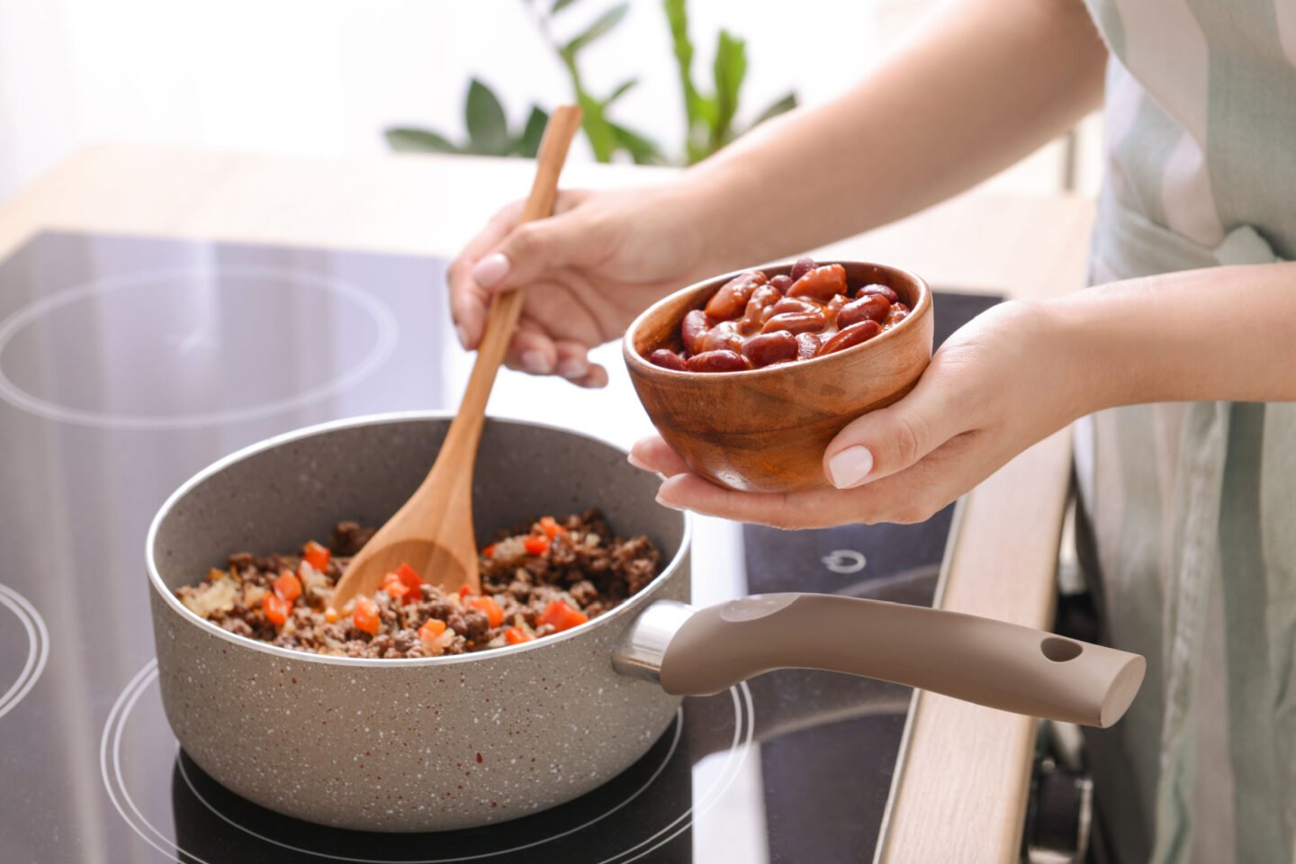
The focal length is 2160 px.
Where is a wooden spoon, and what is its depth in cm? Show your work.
Location: (451, 474)
Edge pixels: (338, 610), (576, 109)
Size in the image = √((576 - 338)² + (610 - 109)²) = 555 px
Real size ≈ 23.2 cm
Depth = focal length × real size / size in the image = 2160 × 23.2 / 555 = 90.3 cm
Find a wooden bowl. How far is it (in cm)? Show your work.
Location: (777, 397)
Edge pixels: (652, 420), (930, 350)
Size in the image = √((930 - 652)² + (420 - 350)²) = 287 px
Real size ≈ 9.9 cm
Depth = focal length × real size / size in the image = 2160 × 9.9 / 287 = 74.5 cm
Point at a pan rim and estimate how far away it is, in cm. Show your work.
Location: (377, 660)
Edge pixels: (148, 539), (677, 566)
Size in the image = √((677 - 148)² + (566 - 539)²) = 530 px
Real size ≈ 19.5 cm
Depth = focal length × real size / size in the image = 2160 × 19.5 / 530 = 79.5 cm
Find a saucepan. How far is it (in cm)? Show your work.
Location: (527, 686)
Edge pixels: (155, 624), (1142, 670)
Size in the image = √((1142 - 155)² + (670 - 624)²) = 988 px
Real size ≈ 35.3 cm
Depth = focal length × real size / size in the image = 2160 × 35.3 / 988 = 77.2 cm
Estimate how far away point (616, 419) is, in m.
1.10
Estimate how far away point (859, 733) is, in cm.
85.9
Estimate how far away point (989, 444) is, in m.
0.80
